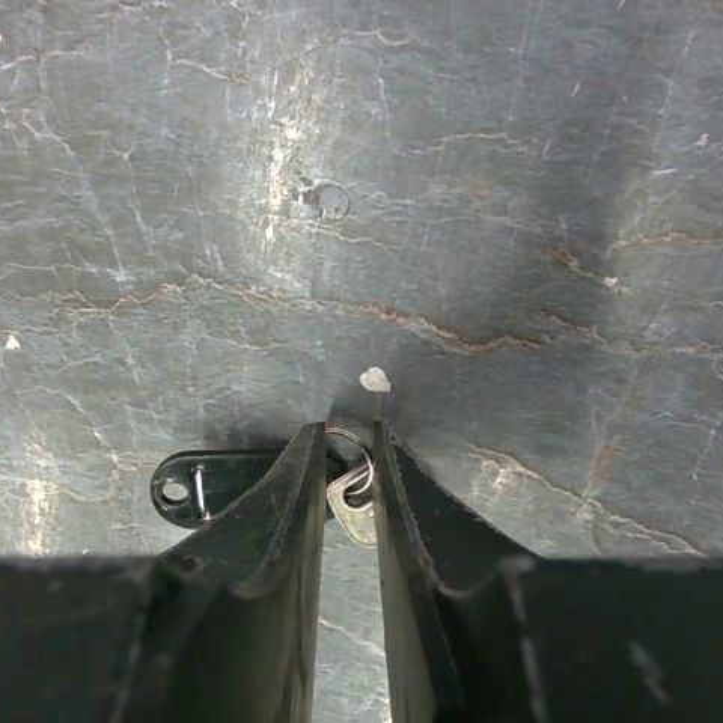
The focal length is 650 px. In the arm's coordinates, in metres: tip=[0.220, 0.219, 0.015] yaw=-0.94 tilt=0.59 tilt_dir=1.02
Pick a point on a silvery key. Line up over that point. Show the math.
Silvery key: pixel (356, 493)
Where the gripper would land: (354, 428)
Offset right in the image ≈ 0.001 m
Offset up in the image ≈ -0.018 m
Image right, in the arm's axes = (cos(yaw), sin(yaw)) = (cos(-0.94), sin(-0.94)) = (0.590, -0.808)
Image up, in the arm's axes = (-sin(yaw), cos(yaw)) = (0.808, 0.590)
Move = offset right × image right + offset up × image up = 0.001 × (0.590, -0.808) + (-0.018) × (0.808, 0.590) = (-0.014, -0.011) m
New position = tip + move = (0.220, 0.219) + (-0.014, -0.011) = (0.206, 0.208) m
Distance to move = √((-0.014)² + (-0.011)²) = 0.018 m
Lined up to begin with (within 0.02 m)? 0.018 < 0.02, so yes
